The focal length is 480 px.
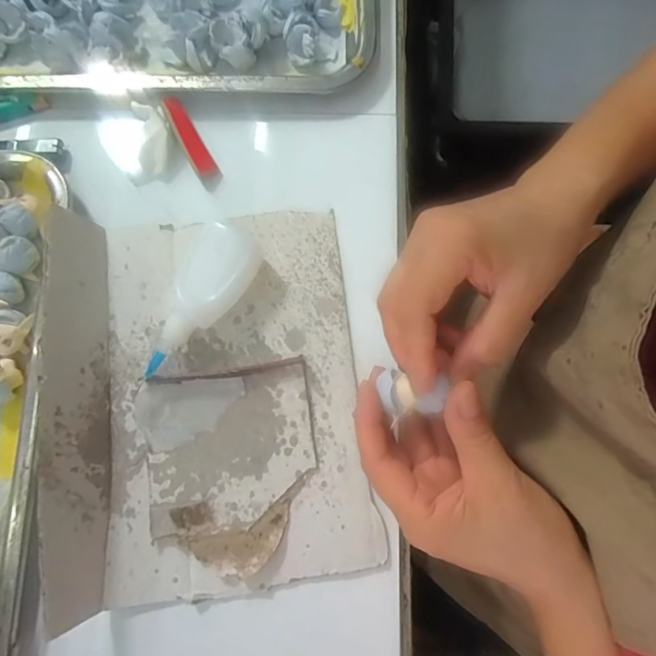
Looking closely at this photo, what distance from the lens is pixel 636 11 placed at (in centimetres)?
66.7

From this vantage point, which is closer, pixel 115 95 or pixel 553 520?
pixel 553 520

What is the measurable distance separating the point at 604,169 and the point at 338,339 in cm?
17.6

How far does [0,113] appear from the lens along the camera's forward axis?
34.1cm

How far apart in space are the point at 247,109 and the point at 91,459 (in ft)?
0.84

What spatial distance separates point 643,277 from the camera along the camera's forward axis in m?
0.19

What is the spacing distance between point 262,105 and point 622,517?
0.33 metres

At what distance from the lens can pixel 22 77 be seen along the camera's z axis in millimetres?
342

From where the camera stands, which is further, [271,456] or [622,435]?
[271,456]

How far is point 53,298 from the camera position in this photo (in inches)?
10.60

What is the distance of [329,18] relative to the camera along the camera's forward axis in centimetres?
35.2

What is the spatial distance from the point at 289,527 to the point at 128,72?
0.33 meters

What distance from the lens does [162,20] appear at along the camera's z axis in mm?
358

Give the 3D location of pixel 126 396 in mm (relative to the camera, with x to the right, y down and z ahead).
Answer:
(-127, 43, 301)

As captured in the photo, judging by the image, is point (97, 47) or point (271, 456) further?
point (97, 47)

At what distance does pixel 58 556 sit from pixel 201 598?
8.2cm

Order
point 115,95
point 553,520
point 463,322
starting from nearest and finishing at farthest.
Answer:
1. point 553,520
2. point 463,322
3. point 115,95

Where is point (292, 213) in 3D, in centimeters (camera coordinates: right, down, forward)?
(-2.5, -8.0, 33.1)

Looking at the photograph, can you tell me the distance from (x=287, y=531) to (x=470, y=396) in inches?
5.41

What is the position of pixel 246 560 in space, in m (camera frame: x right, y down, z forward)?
(-0.047, 0.135, 0.277)

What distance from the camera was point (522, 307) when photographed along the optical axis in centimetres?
22.7

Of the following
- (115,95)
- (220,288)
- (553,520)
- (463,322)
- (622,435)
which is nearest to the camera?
(622,435)

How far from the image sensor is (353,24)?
1.157 ft
